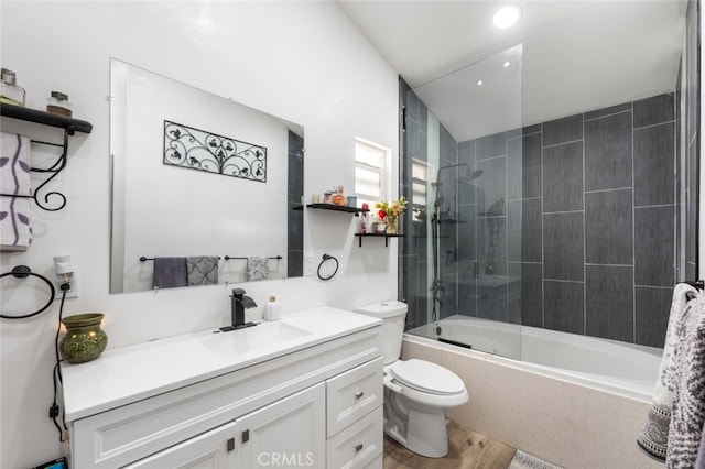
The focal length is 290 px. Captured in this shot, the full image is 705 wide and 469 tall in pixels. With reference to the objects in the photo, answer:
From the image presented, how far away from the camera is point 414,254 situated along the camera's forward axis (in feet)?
8.50

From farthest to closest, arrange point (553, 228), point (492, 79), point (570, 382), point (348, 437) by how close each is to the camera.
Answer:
point (553, 228)
point (492, 79)
point (570, 382)
point (348, 437)

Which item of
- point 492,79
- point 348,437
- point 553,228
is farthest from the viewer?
point 553,228

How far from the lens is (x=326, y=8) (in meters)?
1.95

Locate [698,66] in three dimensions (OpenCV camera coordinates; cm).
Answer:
(160, -78, 135)

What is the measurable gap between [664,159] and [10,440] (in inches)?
160

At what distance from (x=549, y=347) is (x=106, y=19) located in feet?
11.9

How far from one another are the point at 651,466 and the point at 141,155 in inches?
111

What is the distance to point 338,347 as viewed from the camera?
133 centimetres

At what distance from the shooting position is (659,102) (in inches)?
93.3

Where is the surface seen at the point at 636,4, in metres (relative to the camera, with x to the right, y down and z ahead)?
(1.64, -1.33, 1.68)

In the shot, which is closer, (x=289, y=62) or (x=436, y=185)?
(x=289, y=62)

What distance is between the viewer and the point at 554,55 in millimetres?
2119

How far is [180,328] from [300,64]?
161cm

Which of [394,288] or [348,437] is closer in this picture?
[348,437]

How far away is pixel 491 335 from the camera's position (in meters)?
2.17

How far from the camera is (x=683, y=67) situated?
1803mm

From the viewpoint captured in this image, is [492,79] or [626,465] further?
[492,79]

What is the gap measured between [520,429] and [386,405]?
85cm

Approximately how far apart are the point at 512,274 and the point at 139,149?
96.4 inches

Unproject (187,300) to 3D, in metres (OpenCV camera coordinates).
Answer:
(-0.75, 0.30, 1.32)

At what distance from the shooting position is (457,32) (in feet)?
6.70

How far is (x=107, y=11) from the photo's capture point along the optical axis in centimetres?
112
